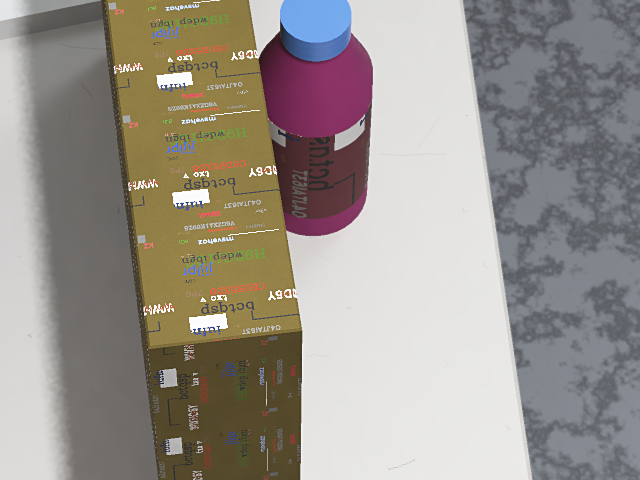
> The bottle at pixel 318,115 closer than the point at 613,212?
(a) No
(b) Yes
(b) Yes
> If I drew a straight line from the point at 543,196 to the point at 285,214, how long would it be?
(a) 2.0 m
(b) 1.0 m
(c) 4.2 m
(b) 1.0 m
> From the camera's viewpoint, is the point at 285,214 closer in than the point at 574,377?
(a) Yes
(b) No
(a) Yes
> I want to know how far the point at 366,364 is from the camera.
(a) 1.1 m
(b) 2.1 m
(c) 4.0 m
(a) 1.1 m
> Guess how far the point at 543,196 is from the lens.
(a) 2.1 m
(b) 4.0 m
(a) 2.1 m
